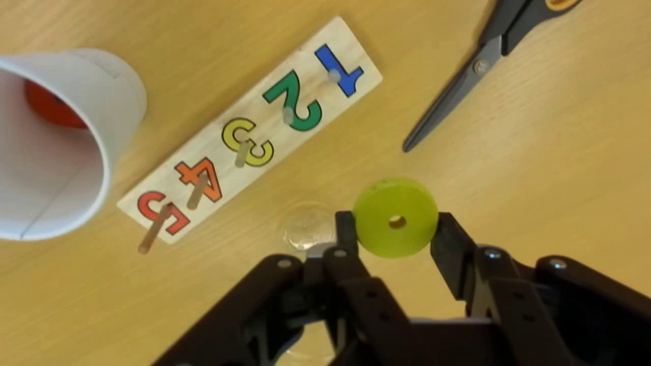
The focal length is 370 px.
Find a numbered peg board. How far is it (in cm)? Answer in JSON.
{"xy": [297, 88], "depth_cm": 25.8}
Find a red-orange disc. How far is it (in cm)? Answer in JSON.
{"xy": [48, 105], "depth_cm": 23.6}
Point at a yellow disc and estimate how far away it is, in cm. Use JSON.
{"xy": [394, 211], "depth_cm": 15.5}
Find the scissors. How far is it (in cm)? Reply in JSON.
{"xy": [496, 37], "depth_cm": 26.0}
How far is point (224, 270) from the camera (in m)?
0.340
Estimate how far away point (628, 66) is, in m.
0.288
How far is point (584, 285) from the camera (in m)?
0.107
